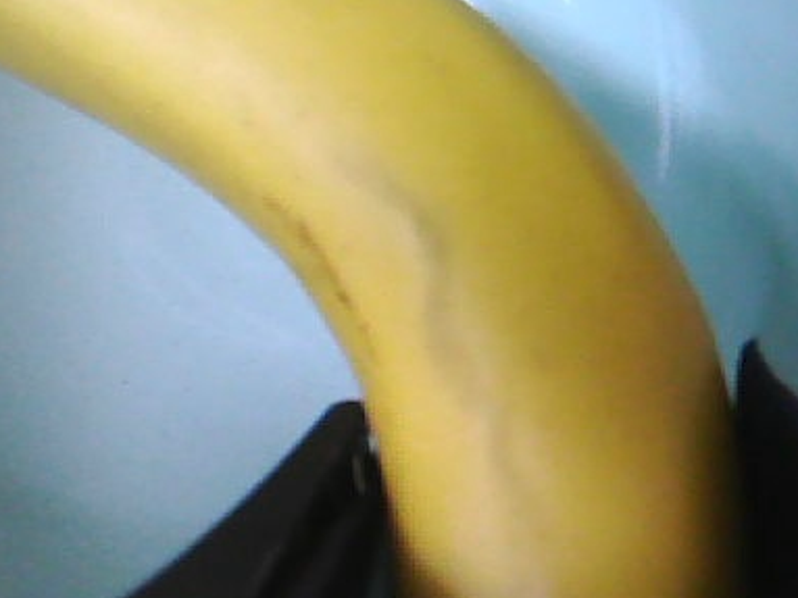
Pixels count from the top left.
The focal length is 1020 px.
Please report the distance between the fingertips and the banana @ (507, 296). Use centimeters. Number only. 2.8
